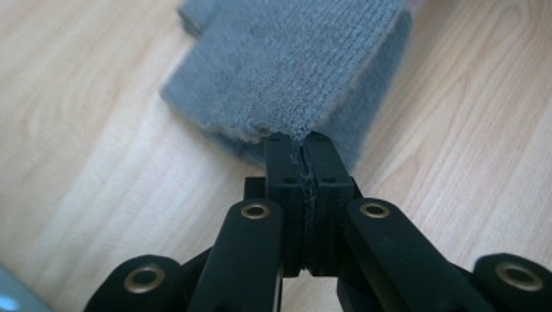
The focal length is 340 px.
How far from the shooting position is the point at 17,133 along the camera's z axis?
0.16 metres

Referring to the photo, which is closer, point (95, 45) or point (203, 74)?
point (203, 74)

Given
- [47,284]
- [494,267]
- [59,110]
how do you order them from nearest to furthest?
[494,267], [47,284], [59,110]

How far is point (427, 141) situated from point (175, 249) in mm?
122

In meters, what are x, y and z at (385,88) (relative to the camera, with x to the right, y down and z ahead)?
(0.052, -0.032, 0.161)

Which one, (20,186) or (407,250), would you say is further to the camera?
(20,186)

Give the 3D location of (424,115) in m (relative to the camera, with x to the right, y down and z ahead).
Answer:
(0.070, -0.019, 0.160)

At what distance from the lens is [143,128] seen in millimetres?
158

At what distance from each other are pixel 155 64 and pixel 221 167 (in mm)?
67

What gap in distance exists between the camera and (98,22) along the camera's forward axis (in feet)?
0.59

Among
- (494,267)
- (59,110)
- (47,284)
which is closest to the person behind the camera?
(494,267)

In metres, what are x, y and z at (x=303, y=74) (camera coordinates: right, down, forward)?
(0.010, -0.030, 0.125)

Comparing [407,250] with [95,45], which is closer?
[407,250]

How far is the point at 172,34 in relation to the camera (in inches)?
6.99

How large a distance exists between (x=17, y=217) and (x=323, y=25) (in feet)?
0.50

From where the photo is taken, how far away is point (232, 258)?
6.2 cm

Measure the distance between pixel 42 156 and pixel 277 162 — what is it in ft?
0.41

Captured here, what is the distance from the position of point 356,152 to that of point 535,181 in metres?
0.08

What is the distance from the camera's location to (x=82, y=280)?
5.28 inches

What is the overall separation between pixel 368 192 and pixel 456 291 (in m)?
0.09

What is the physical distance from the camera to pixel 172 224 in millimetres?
142

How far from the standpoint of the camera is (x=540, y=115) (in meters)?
0.16

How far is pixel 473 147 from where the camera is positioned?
0.15 m
